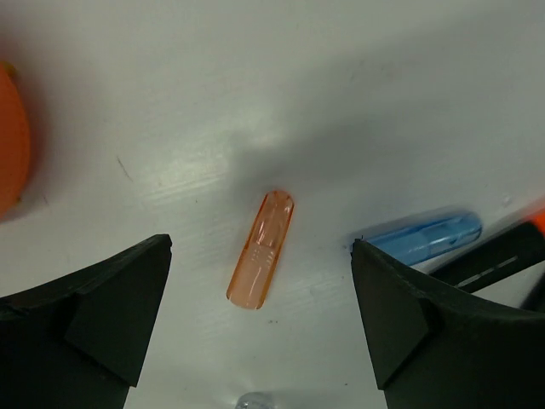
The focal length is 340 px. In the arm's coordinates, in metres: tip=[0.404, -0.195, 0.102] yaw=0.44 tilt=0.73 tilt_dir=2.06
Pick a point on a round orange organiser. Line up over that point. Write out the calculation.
Round orange organiser: pixel (14, 123)
Going straight down, the gripper lands at: (268, 215)
Error right in the picture: about -0.151 m
Error up in the picture: about 0.058 m
Picture right, in the arm's axes = (cos(yaw), sin(yaw)) = (cos(0.44), sin(0.44)) = (0.905, 0.426)
Picture up, in the arm's axes = (-sin(yaw), cos(yaw)) = (-0.426, 0.905)
Move = error right * picture right + error up * picture up = -0.151 * (0.905, 0.426) + 0.058 * (-0.426, 0.905) = (-0.161, -0.012) m
Goal = tip + move = (0.404, -0.195) + (-0.161, -0.012) = (0.243, -0.207) m
Length of the move = sqrt((-0.161)^2 + (-0.012)^2) = 0.161 m
Lined up already (within 0.02 m)? 0.161 >= 0.02, so no
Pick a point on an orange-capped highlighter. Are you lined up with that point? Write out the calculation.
Orange-capped highlighter: pixel (252, 276)
Going straight down, the gripper lands at: (268, 215)
Error right in the picture: about -0.011 m
Error up in the picture: about -0.041 m
Picture right, in the arm's axes = (cos(yaw), sin(yaw)) = (cos(0.44), sin(0.44)) = (0.905, 0.426)
Picture up, in the arm's axes = (-sin(yaw), cos(yaw)) = (-0.426, 0.905)
Move = error right * picture right + error up * picture up = -0.011 * (0.905, 0.426) + (-0.041) * (-0.426, 0.905) = (0.008, -0.042) m
Goal = tip + move = (0.404, -0.195) + (0.008, -0.042) = (0.412, -0.237) m
Length of the move = sqrt(0.008^2 + (-0.042)^2) = 0.043 m
Lined up (within 0.02 m)? 0.043 >= 0.02, so no
